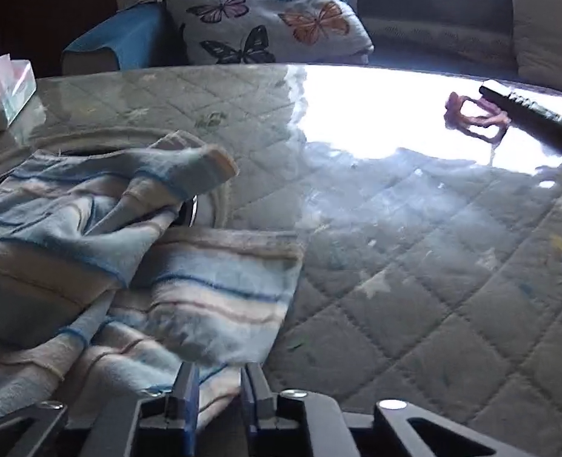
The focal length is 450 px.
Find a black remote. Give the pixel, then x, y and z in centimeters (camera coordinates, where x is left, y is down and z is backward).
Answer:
(539, 120), at (-30.4, -12.8, -45.0)

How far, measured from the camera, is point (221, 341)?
20.9 cm

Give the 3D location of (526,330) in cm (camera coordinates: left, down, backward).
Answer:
(-15.4, 5.9, -24.4)

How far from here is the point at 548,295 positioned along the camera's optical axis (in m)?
0.265

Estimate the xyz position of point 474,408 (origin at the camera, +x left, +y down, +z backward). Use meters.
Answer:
(-0.104, 0.090, -0.206)

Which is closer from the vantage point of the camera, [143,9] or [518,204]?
[518,204]

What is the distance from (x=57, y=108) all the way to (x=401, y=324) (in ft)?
1.596

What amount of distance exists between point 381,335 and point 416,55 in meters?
1.658

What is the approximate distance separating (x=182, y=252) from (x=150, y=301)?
0.045m

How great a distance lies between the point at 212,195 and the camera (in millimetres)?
345

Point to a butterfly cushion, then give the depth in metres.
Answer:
[267, 8], 1.430 metres

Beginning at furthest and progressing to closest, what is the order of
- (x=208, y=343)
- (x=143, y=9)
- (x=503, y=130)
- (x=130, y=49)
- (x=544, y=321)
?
(x=143, y=9), (x=130, y=49), (x=503, y=130), (x=544, y=321), (x=208, y=343)

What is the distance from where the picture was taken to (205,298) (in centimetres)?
24.7

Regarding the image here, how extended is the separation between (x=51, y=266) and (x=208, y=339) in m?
0.101

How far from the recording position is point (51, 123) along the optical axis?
0.477m

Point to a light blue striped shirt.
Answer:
(24,287)

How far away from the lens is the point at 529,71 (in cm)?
156.0

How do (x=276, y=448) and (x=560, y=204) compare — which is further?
(x=560, y=204)

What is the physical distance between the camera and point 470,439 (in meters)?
0.073

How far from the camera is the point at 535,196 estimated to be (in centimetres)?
35.0
